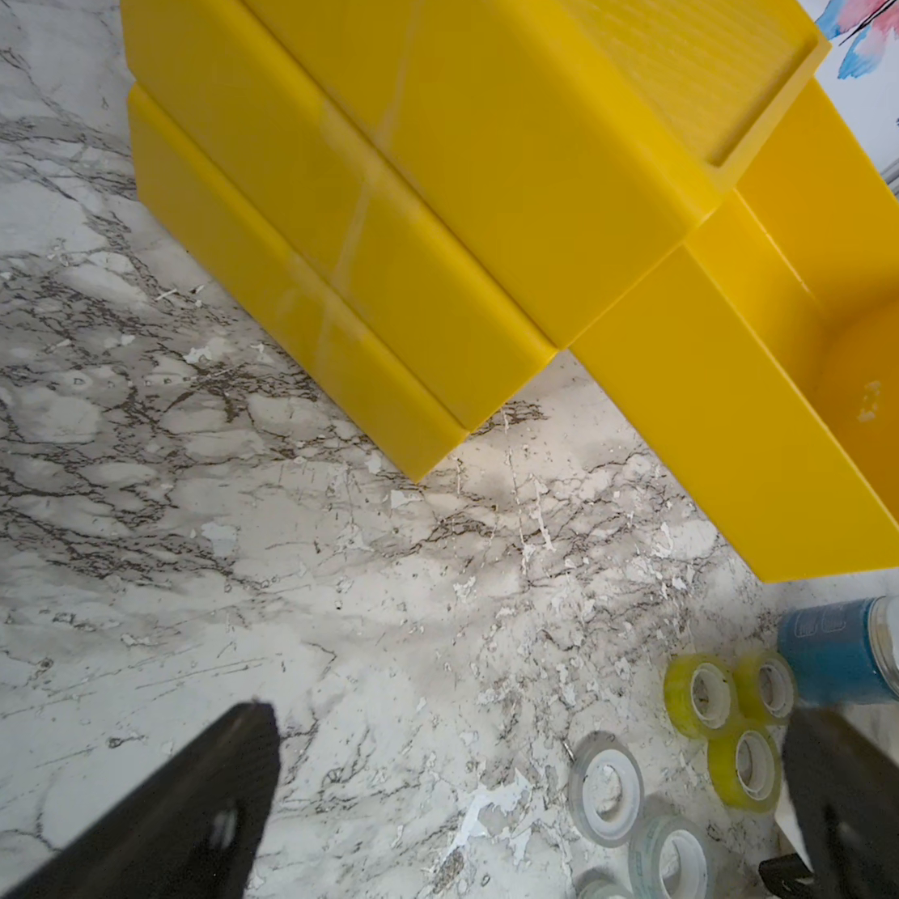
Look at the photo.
Test item: indicate whether the yellow-green tape roll near (697, 681) is located left or right of the gripper. Answer in a sentence.
To line up with the yellow-green tape roll near (697, 681), the gripper must shift right.

How far must the jaws travel forward to reach the level of the yellow-green tape roll near (697, 681)? Give it in centimeters. Answer in a sentence.
In the pointing direction, the distance still to close between the jaws and the yellow-green tape roll near (697, 681) is 18.8 cm.

With depth held fixed, what translation aligns the gripper with the yellow drawer near (568, 74)? Give it in centimeters. Answer in a sentence.
The lateral and vertical move bringing the gripper in line with the yellow drawer near (568, 74) is 1.0 cm right and 9.9 cm up.

